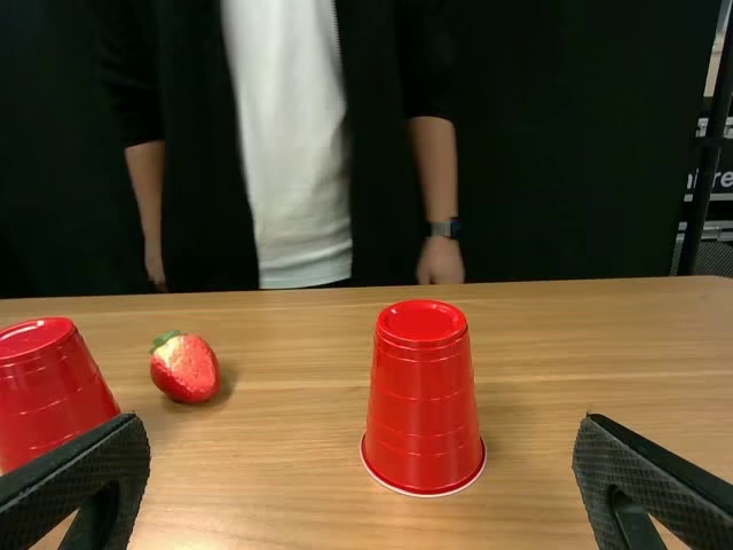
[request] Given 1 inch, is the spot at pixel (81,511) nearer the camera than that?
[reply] No
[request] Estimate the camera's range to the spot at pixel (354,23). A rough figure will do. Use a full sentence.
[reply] From the viewpoint of this photo, the spot at pixel (354,23) is 23 inches away.
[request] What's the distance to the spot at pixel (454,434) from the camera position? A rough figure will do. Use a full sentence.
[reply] The z-distance from the camera to the spot at pixel (454,434) is 12 inches.
